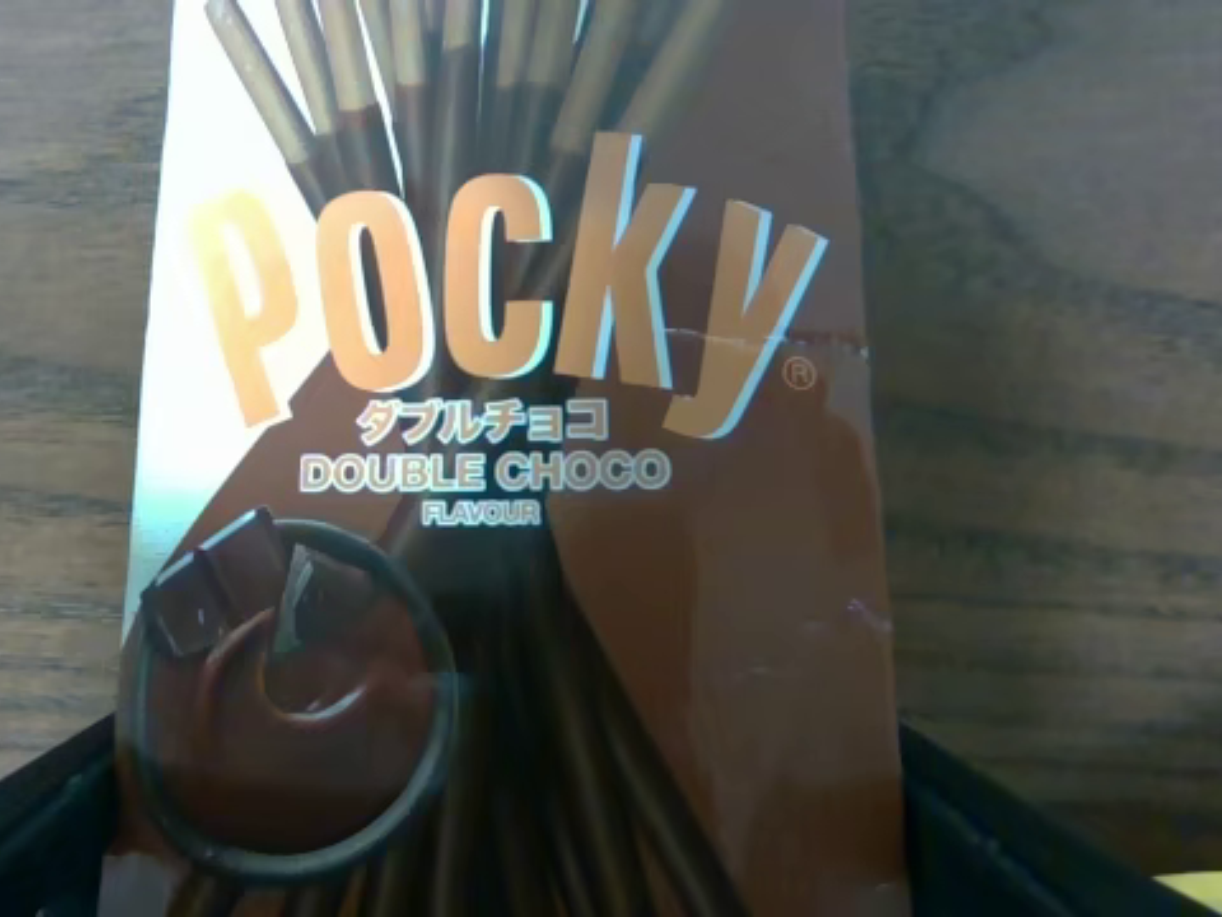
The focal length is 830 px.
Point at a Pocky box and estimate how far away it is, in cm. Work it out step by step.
Location: (507, 650)
Opposite edges: (138, 458), (871, 458)
Size in pixels = 871 − 138 = 733 px
True size ≈ 6.9 cm
Distance = focal length × true size ÷ size in pixels = 830 × 6.9 ÷ 733 = 7.8 cm
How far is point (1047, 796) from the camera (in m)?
0.096
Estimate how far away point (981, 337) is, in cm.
10.7
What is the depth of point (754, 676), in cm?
7.3
